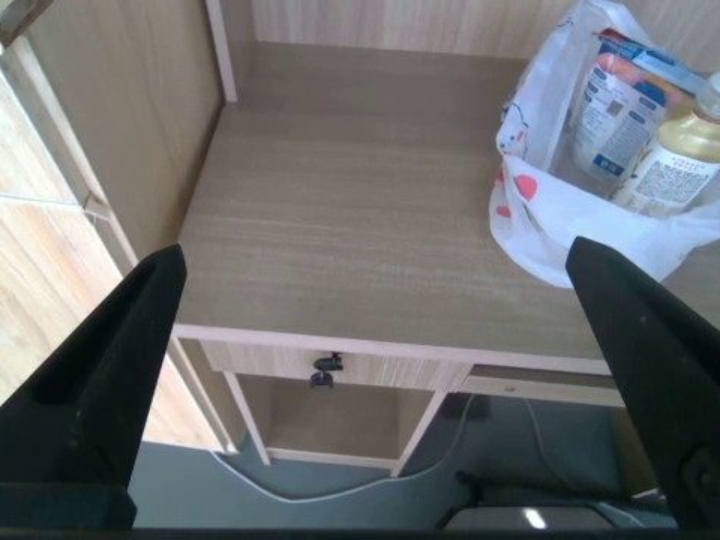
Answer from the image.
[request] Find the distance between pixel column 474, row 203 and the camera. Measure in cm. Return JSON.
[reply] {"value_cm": 56.2}
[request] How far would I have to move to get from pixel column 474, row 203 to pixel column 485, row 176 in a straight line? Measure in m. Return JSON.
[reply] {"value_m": 0.046}
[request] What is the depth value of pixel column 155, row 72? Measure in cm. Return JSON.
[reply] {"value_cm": 44.9}
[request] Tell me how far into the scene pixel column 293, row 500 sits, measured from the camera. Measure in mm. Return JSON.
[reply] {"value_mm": 1013}
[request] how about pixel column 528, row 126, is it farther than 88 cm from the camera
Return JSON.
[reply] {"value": false}
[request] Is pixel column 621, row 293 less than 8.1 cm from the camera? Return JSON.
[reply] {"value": false}
